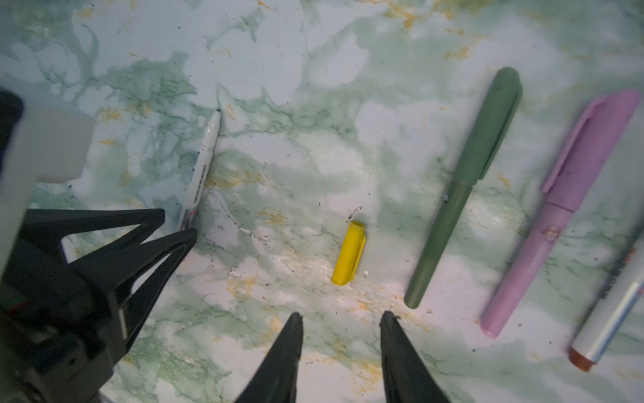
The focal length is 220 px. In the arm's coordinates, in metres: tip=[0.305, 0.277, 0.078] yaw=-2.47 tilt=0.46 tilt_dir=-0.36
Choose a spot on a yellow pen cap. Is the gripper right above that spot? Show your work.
Yellow pen cap: at (354, 239)
Where the gripper would land: (359, 267)
Offset right in the picture ≈ -0.003 m
Offset up in the picture ≈ 0.019 m
Picture right, in the arm's axes = (cos(yaw), sin(yaw)) = (cos(-2.47), sin(-2.47)) = (-0.783, -0.622)
Picture up, in the arm's axes = (-sin(yaw), cos(yaw)) = (0.622, -0.783)
Move = offset right × picture right + offset up × picture up = -0.003 × (-0.783, -0.622) + 0.019 × (0.622, -0.783) = (0.014, -0.013) m
New position = tip + move = (0.305, 0.277) + (0.014, -0.013) = (0.319, 0.264) m
Length of the move = √(0.014² + (-0.013)²) = 0.019 m
Lined up (within 0.02 m)? 0.019 < 0.02, so yes
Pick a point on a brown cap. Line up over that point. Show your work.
Brown cap: at (580, 361)
Where the gripper would land: (359, 267)
Offset right in the picture ≈ 0.123 m
Offset up in the picture ≈ -0.038 m
Picture right, in the arm's axes = (cos(yaw), sin(yaw)) = (cos(-2.47), sin(-2.47)) = (-0.783, -0.622)
Picture up, in the arm's axes = (-sin(yaw), cos(yaw)) = (0.622, -0.783)
Move = offset right × picture right + offset up × picture up = 0.123 × (-0.783, -0.622) + (-0.038) × (0.622, -0.783) = (-0.120, -0.047) m
New position = tip + move = (0.305, 0.277) + (-0.120, -0.047) = (0.185, 0.230) m
Length of the move = √((-0.120)² + (-0.047)²) = 0.129 m
Lined up before the move (within 0.02 m)? 0.129 ≥ 0.02, so no
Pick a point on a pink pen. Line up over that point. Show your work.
Pink pen: at (600, 128)
Where the gripper would land: (359, 267)
Offset right in the picture ≈ 0.119 m
Offset up in the picture ≈ 0.080 m
Picture right, in the arm's axes = (cos(yaw), sin(yaw)) = (cos(-2.47), sin(-2.47)) = (-0.783, -0.622)
Picture up, in the arm's axes = (-sin(yaw), cos(yaw)) = (0.622, -0.783)
Move = offset right × picture right + offset up × picture up = 0.119 × (-0.783, -0.622) + 0.080 × (0.622, -0.783) = (-0.043, -0.137) m
New position = tip + move = (0.305, 0.277) + (-0.043, -0.137) = (0.262, 0.140) m
Length of the move = √((-0.043)² + (-0.137)²) = 0.144 m
Lined up before the move (within 0.02 m)? 0.144 ≥ 0.02, so no
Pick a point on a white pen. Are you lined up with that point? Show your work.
White pen: at (195, 188)
Where the gripper would land: (359, 267)
Offset right in the picture ≈ -0.131 m
Offset up in the picture ≈ 0.049 m
Picture right, in the arm's axes = (cos(yaw), sin(yaw)) = (cos(-2.47), sin(-2.47)) = (-0.783, -0.622)
Picture up, in the arm's axes = (-sin(yaw), cos(yaw)) = (0.622, -0.783)
Move = offset right × picture right + offset up × picture up = -0.131 × (-0.783, -0.622) + 0.049 × (0.622, -0.783) = (0.133, 0.043) m
New position = tip + move = (0.305, 0.277) + (0.133, 0.043) = (0.438, 0.320) m
Length of the move = √(0.133² + 0.043²) = 0.140 m
Lined up (within 0.02 m)? 0.140 ≥ 0.02, so no
